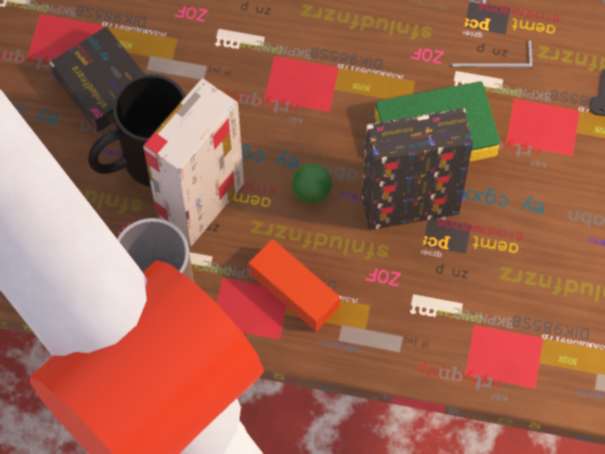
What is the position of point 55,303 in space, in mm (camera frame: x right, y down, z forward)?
(-164, 51, 1220)

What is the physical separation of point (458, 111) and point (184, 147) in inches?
9.96

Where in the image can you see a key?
(599,99)

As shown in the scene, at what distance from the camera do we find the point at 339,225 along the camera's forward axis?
1.824 metres

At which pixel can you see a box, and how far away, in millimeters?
(196, 160), 1671 millimeters

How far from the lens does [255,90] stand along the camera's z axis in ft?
6.174

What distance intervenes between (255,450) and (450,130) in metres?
0.437

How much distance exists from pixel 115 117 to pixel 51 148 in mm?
135

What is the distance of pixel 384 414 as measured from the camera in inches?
106.10

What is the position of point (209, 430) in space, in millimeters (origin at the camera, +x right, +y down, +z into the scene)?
(-64, 141, 1272)

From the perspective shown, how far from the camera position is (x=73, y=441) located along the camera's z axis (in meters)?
2.681

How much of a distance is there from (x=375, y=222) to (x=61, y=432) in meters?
1.023

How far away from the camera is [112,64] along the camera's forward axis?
1861mm

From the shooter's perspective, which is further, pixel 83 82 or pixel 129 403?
pixel 83 82

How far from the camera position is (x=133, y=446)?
1210mm

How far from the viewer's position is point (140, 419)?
120.9cm

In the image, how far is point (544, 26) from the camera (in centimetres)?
191.0

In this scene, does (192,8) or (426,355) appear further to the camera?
(192,8)

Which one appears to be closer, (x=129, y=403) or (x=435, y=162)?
(x=129, y=403)
